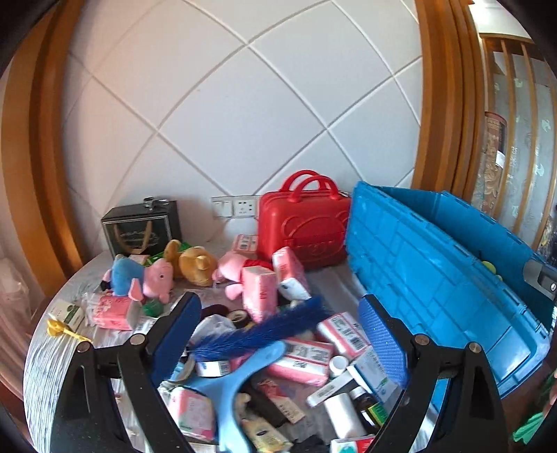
[request] 1000 mm — is the surface at <275, 79> closer than that to the camera? Format: JSON
[reply] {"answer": true}
[request] Which is at less depth: the surface at <449, 263> or the surface at <360, 384>? Format: JSON
[reply] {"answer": "surface at <449, 263>"}
[request] What's the camera's distance to the surface at <269, 216> in mm? Format: JSON
[reply] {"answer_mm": 550}
[request] Which of the surface at <228, 364> or the surface at <271, 252> is the shorter distance from the camera? Format: JSON
[reply] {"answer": "surface at <228, 364>"}
